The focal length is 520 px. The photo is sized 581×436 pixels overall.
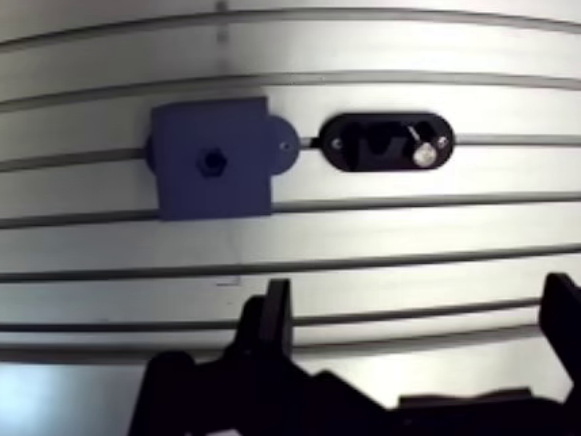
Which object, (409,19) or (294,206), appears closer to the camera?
(409,19)

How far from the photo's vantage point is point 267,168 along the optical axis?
330 millimetres

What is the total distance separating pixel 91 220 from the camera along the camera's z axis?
0.411m

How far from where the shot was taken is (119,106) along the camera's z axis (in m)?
0.383

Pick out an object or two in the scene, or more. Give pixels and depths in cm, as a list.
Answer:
- bolt (425,153): 34.9 cm
- black holder (386,141): 37.7 cm
- blue block (213,160): 33.5 cm
- bench (434,241): 41.9 cm

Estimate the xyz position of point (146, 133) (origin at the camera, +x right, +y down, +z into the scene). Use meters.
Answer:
(-0.111, -0.065, 0.389)

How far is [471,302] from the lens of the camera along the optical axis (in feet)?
1.425

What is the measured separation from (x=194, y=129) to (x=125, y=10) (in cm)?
13.0

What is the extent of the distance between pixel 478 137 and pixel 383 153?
0.090 meters

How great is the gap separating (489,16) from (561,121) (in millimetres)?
108

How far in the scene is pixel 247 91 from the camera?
1.261 feet

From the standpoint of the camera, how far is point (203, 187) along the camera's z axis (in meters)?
0.331

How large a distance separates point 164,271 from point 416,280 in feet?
0.694

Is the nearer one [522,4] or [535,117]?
[522,4]

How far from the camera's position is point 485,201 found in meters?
0.416

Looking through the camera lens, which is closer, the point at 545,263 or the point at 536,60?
the point at 536,60

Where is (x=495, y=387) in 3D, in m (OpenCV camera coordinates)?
(0.193, 0.162, 0.449)

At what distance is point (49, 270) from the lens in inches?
16.40
